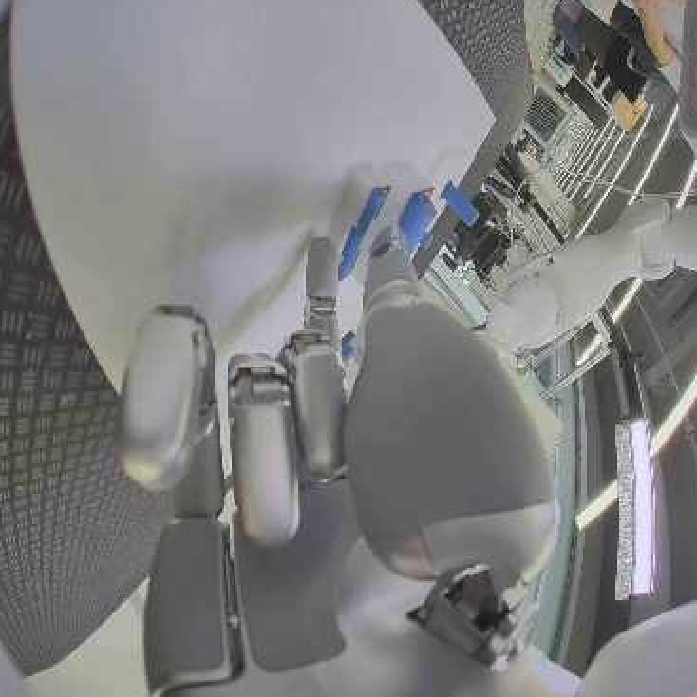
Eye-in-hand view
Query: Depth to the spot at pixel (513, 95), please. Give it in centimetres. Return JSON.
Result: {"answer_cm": 22.8}
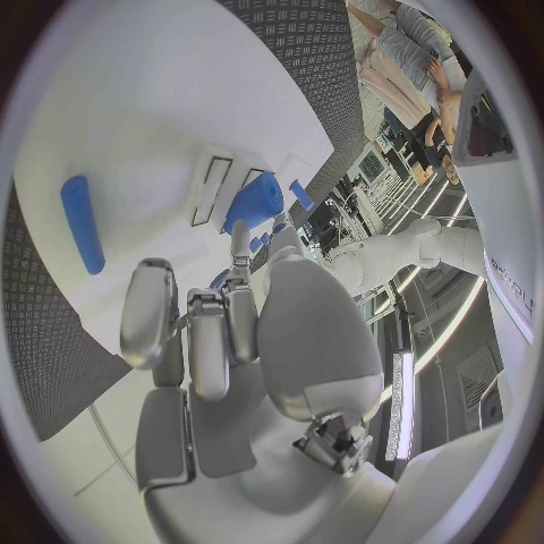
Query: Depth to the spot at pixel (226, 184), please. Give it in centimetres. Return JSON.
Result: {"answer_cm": 11.2}
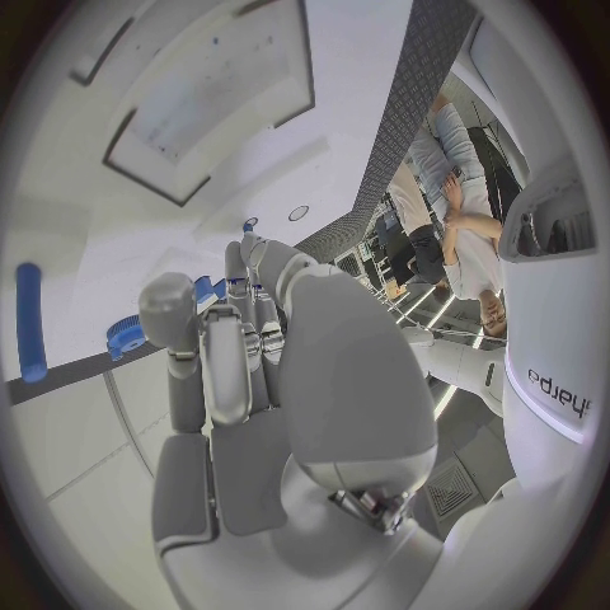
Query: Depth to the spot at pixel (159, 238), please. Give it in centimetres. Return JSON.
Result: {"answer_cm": 8.7}
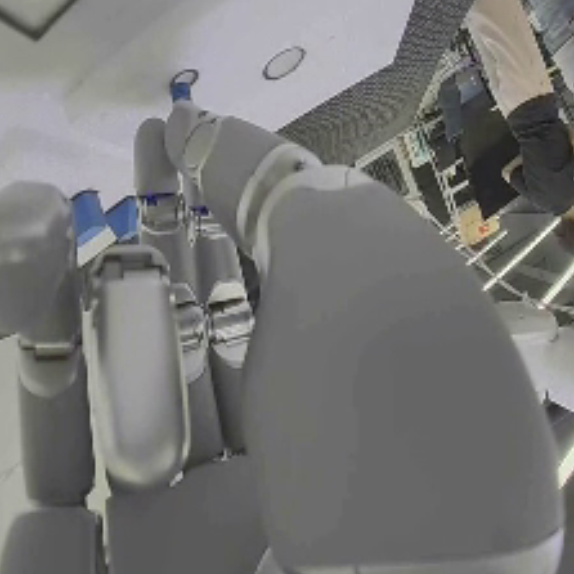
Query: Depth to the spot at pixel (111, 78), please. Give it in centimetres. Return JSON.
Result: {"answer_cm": 10.0}
